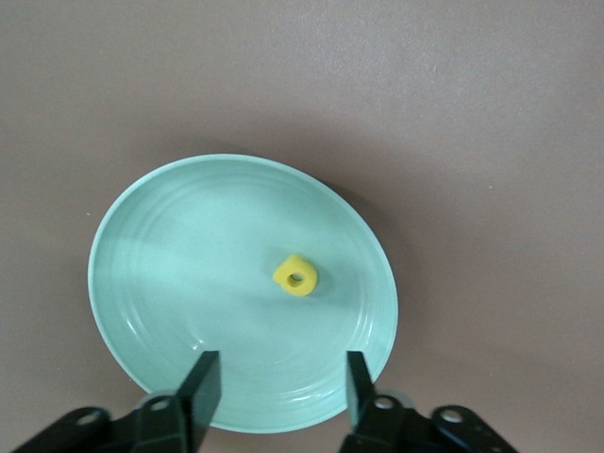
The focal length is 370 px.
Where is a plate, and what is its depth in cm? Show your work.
Location: (190, 245)
Endpoints: (103, 218), (384, 364)
Apparent span = sqrt((384 - 103)^2 + (364 - 218)^2) = 317 px
Actual span: about 19.6 cm
Distance from the camera = focal length * actual span / apparent span = 370 * 19.6 / 317 = 22.9 cm
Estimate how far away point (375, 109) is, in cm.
20.8
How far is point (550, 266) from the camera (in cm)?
22.7
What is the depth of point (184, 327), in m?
0.264
